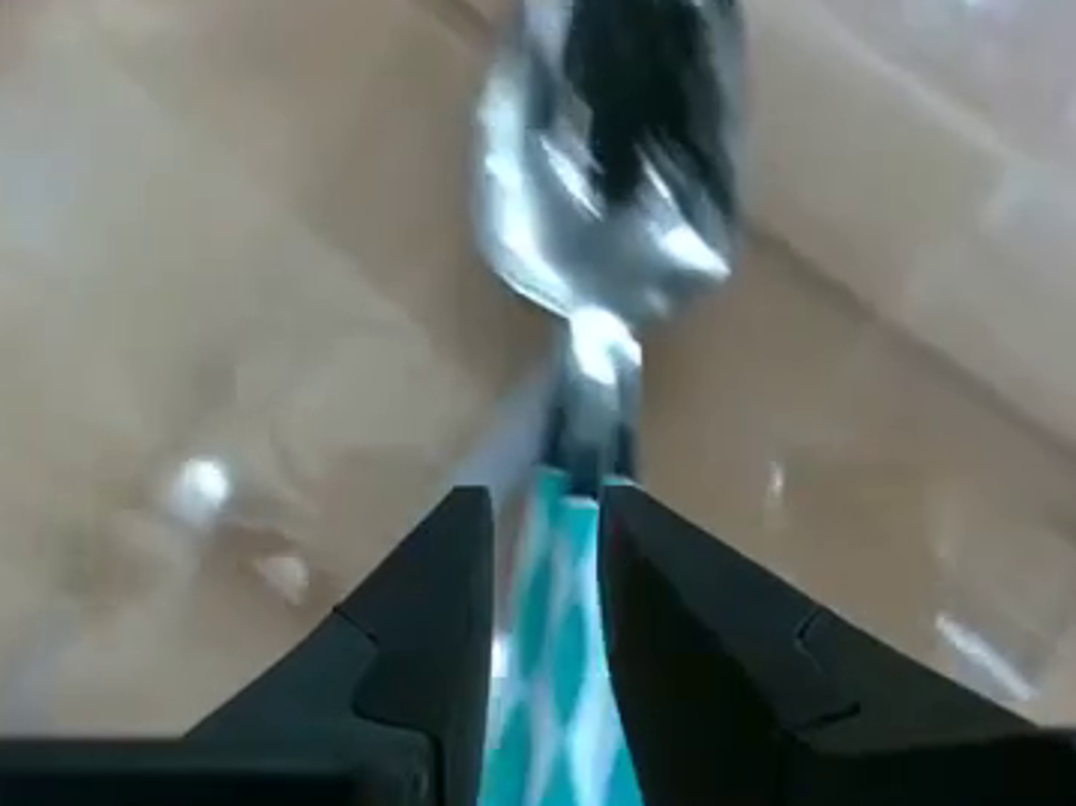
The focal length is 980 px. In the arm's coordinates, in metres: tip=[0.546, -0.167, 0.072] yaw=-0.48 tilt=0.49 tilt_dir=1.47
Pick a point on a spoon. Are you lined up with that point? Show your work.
Spoon: pixel (606, 106)
Spot straight below the gripper: (601, 507)
Gap right in the picture ≈ 0.003 m
Gap up in the picture ≈ 0.060 m
Picture right, in the arm's axes = (cos(yaw), sin(yaw)) = (cos(-0.48), sin(-0.48)) = (0.887, -0.462)
Picture up, in the arm's axes = (-sin(yaw), cos(yaw)) = (0.462, 0.887)
Move = gap right * picture right + gap up * picture up = 0.003 * (0.887, -0.462) + 0.060 * (0.462, 0.887) = (0.030, 0.052) m
New position = tip + move = (0.546, -0.167) + (0.030, 0.052) = (0.576, -0.115) m
Length of the move = sqrt(0.030^2 + 0.052^2) = 0.060 m
Lined up (within 0.02 m)? 0.060 >= 0.02, so no
